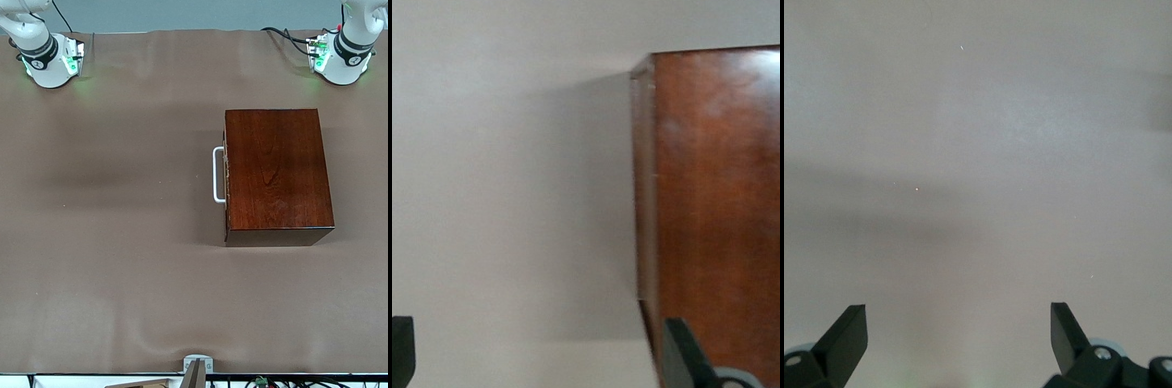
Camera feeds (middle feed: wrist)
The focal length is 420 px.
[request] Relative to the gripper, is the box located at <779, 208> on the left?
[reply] Nope.
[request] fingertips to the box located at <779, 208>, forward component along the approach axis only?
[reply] 23.6 centimetres.
